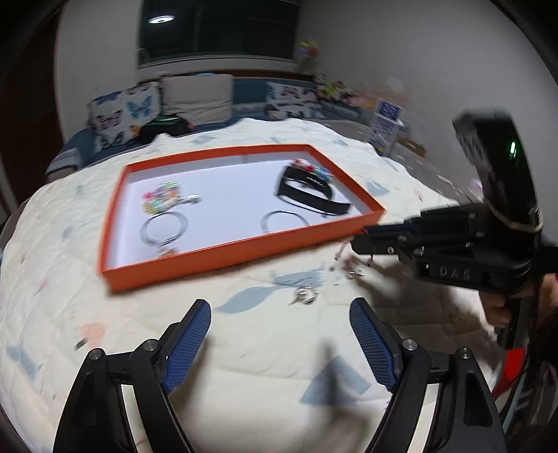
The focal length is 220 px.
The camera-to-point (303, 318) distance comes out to 15.9 centimetres.
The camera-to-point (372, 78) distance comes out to 153.9 centimetres.
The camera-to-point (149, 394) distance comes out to 4.7 centimetres.
